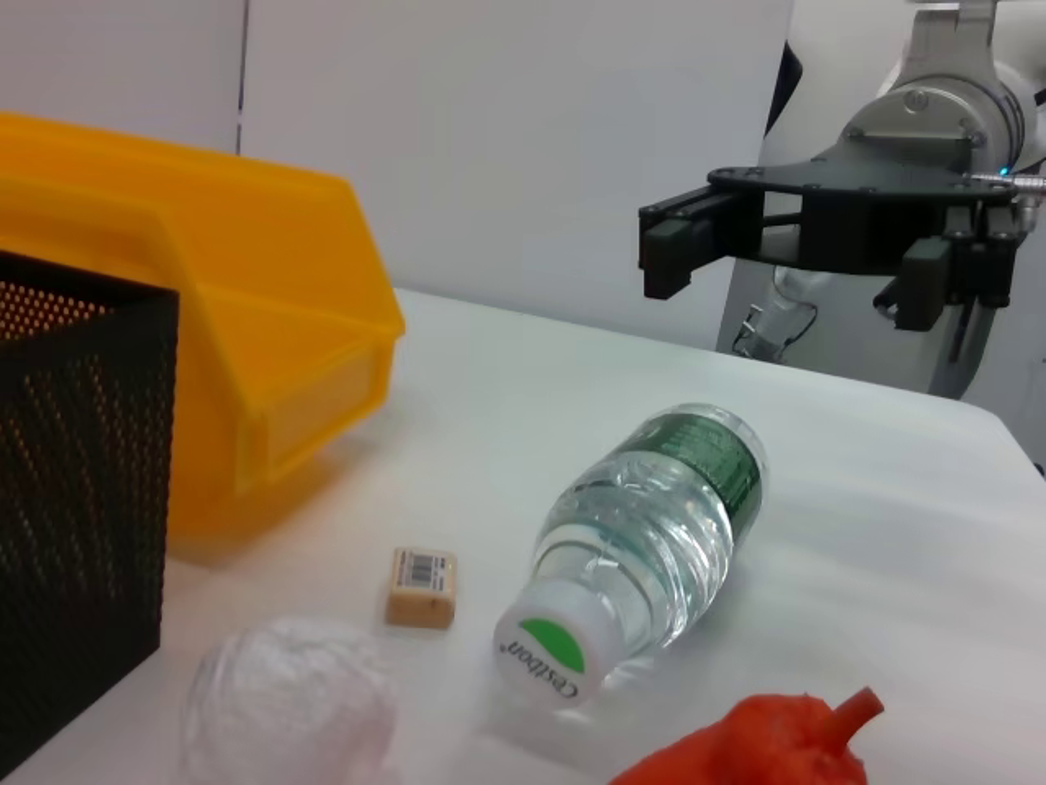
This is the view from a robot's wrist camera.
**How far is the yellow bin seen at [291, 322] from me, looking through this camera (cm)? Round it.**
45

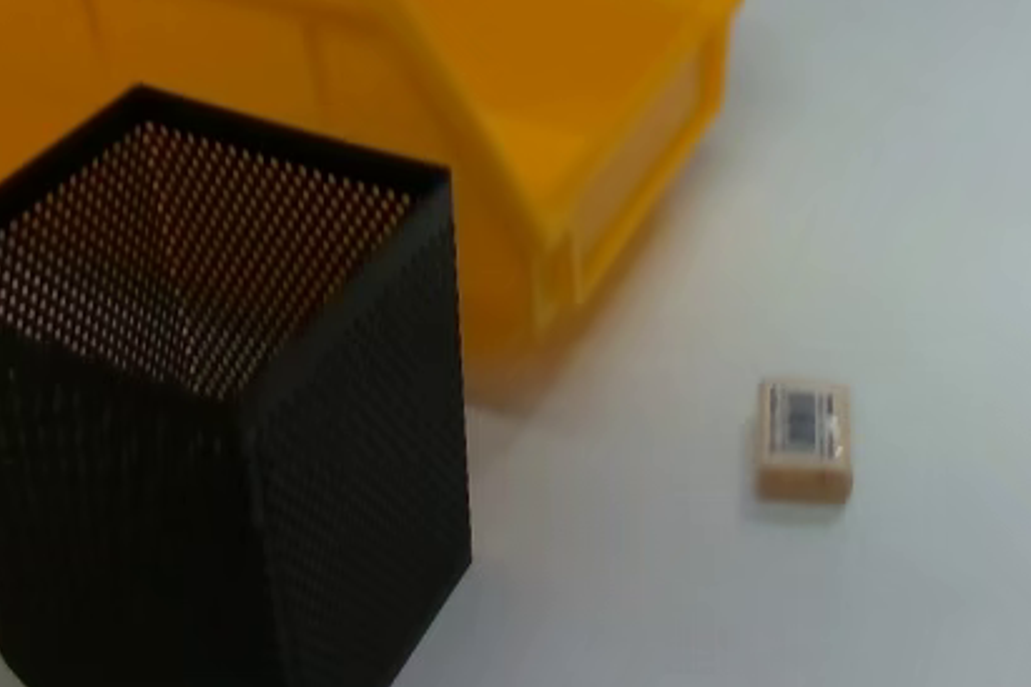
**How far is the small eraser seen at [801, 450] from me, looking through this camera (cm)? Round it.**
37

